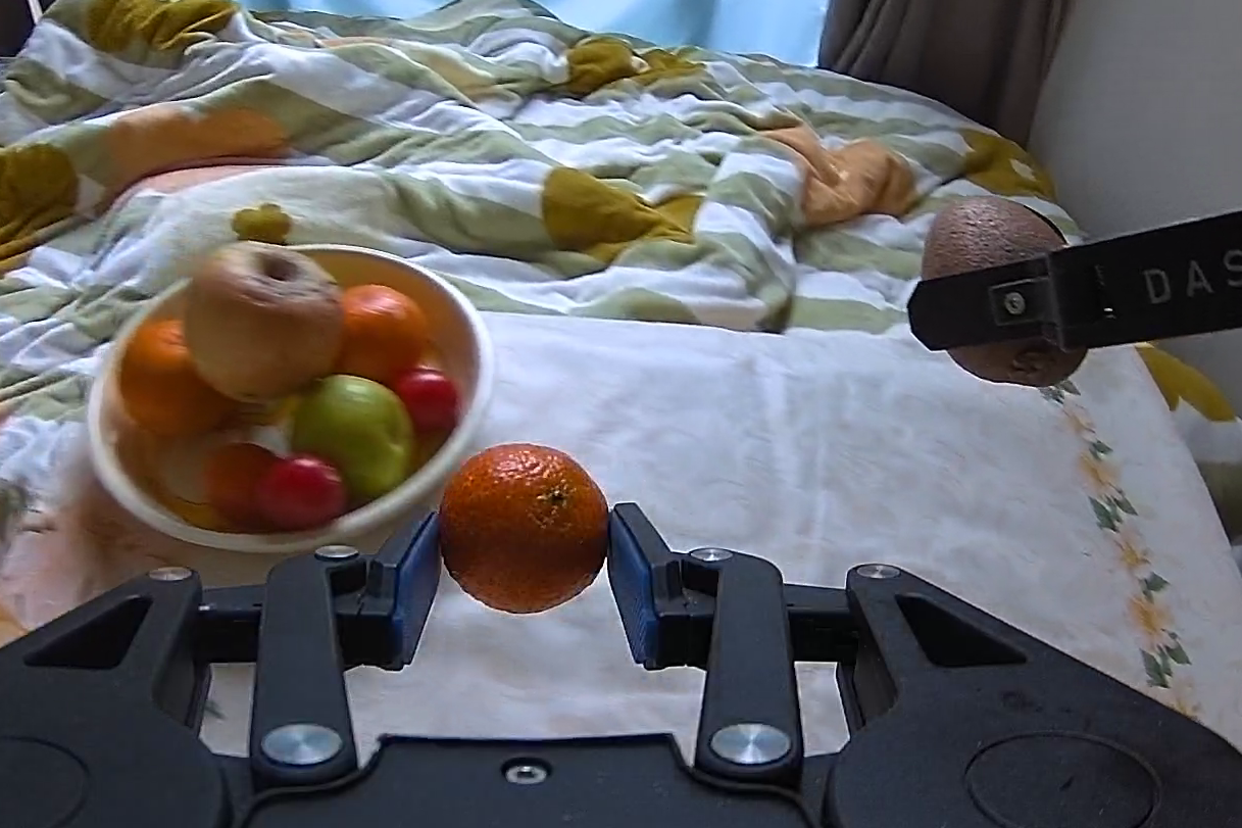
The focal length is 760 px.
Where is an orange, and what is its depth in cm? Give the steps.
Position in the image: (523, 516)
Endpoints: (523, 444), (523, 613)
Size in the image = 613 - 444 = 169 px
Actual size ≈ 3.2 cm
Distance from the camera = focal length * actual size / size in the image = 760 * 3.2 / 169 = 14.4 cm
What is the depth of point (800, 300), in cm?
73.7
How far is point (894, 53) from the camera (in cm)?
123.2
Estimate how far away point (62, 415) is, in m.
0.57
